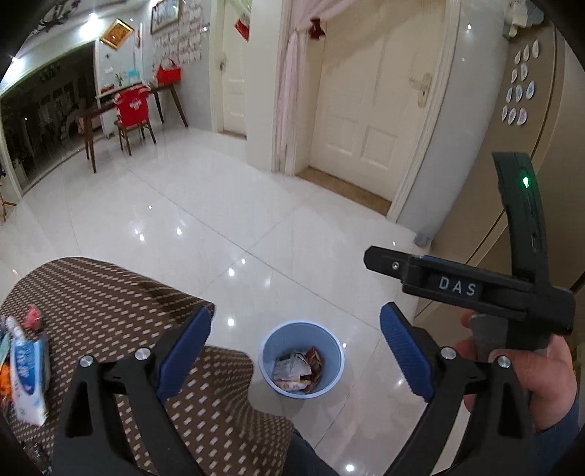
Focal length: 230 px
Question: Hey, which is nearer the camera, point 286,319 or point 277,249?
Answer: point 286,319

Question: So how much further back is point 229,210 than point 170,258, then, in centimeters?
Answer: about 30.0 centimetres

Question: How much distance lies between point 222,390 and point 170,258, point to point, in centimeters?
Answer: about 107.5 centimetres

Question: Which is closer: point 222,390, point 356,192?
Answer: point 222,390

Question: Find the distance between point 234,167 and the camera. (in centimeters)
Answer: about 176.7 centimetres

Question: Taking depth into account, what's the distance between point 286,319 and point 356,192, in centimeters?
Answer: about 114.8 centimetres

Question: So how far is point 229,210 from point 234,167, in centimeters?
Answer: about 60.4 centimetres

